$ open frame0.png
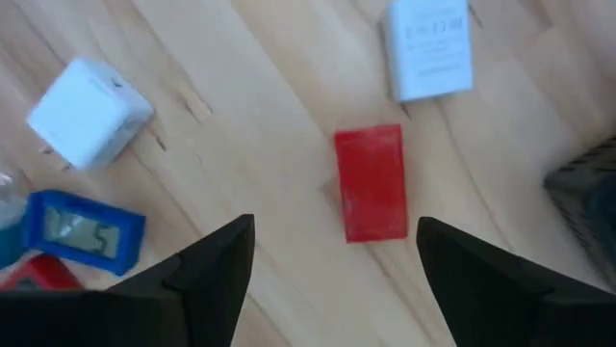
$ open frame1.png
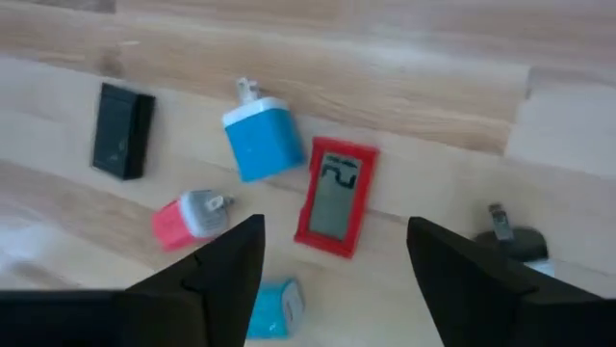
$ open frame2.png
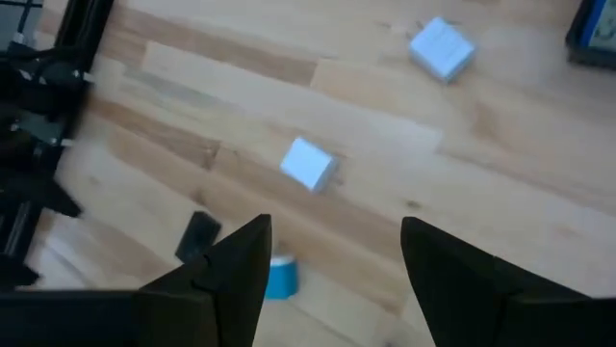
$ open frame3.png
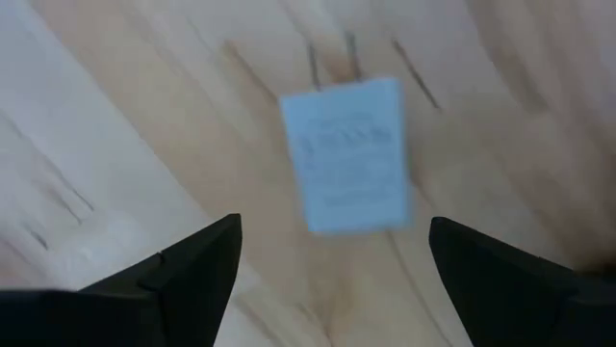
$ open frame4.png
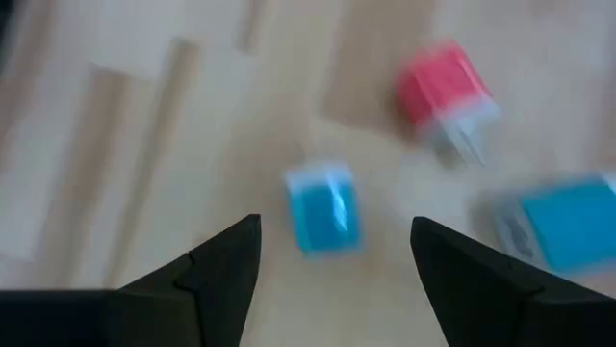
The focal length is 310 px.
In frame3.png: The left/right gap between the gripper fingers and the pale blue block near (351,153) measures 3 mm to the right.
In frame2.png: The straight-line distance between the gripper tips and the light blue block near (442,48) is 236 mm.
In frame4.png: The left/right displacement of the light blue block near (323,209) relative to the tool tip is 4 mm to the left.
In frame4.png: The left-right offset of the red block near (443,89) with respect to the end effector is 45 mm to the right.
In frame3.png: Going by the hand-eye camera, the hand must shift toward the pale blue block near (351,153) up.
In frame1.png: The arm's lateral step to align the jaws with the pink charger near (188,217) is 82 mm to the left.
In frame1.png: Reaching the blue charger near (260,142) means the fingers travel 36 mm to the left, 14 mm up and 62 mm forward.
